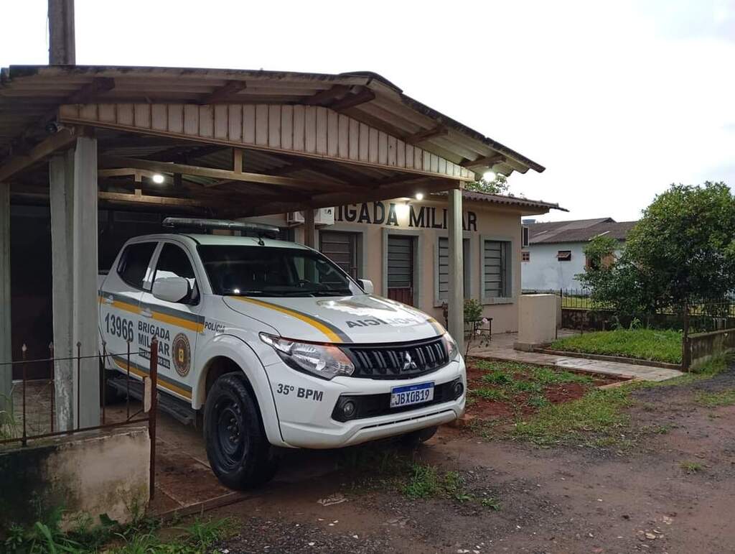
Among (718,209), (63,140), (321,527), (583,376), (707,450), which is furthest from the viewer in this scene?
(718,209)

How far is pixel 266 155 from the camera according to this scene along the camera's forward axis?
22.5 ft

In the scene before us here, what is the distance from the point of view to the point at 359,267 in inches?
450

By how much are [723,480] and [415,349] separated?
2688 mm

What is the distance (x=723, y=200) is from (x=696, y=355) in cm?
452

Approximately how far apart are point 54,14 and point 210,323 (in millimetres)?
5920

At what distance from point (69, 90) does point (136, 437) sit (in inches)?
92.7

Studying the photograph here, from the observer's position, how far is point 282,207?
8.20 m

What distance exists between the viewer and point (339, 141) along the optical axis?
18.6ft

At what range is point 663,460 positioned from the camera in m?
5.08

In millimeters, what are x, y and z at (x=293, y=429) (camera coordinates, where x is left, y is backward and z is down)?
(480, -3834, 993)

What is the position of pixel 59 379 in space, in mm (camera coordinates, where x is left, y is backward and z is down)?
(2376, -4527, 786)

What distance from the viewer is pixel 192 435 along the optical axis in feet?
18.5

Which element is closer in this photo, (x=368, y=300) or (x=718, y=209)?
(x=368, y=300)

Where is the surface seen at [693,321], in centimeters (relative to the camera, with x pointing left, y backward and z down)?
(-571, -1028, 78)

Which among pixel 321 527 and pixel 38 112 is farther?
pixel 38 112

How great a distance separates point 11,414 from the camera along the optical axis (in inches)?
198

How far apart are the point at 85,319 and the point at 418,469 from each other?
277cm

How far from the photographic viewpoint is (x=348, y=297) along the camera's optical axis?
5.21 m

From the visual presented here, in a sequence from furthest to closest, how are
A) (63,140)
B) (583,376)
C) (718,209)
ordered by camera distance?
(718,209), (583,376), (63,140)

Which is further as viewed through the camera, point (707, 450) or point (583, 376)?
point (583, 376)

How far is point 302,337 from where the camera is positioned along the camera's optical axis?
4.00m

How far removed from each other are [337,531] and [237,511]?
74 cm
